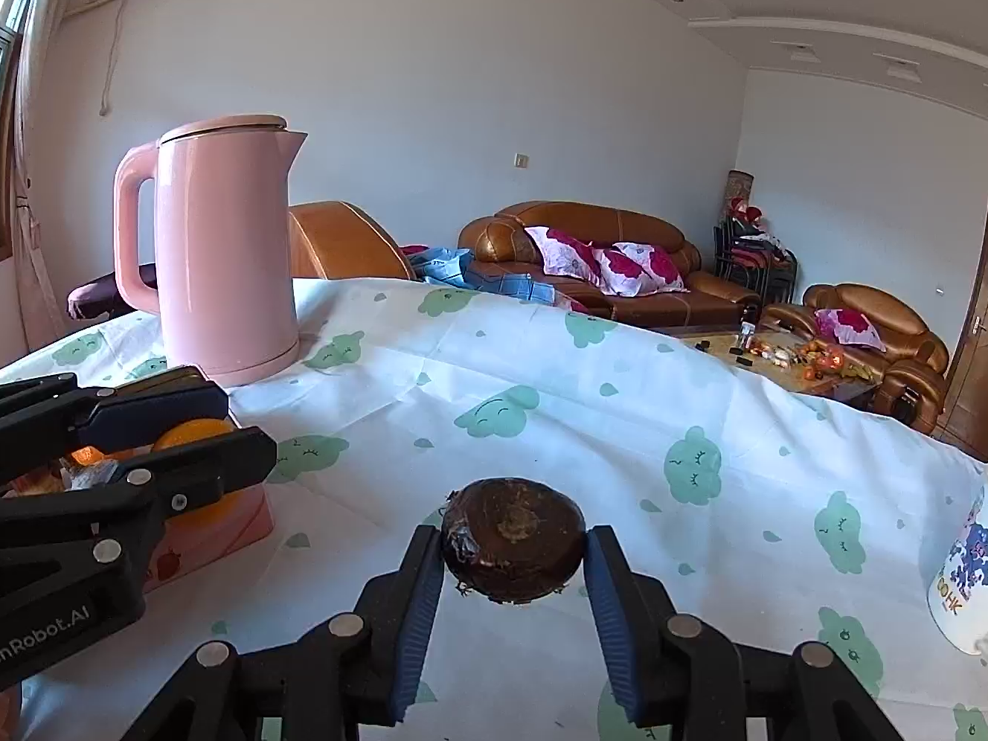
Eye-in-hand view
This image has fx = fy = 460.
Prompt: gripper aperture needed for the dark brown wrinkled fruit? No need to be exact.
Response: 4 cm

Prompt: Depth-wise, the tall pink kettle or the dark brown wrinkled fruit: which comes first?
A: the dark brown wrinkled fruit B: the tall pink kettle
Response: A

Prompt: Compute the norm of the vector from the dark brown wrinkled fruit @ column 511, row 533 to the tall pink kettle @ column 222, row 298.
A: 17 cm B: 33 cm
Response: B

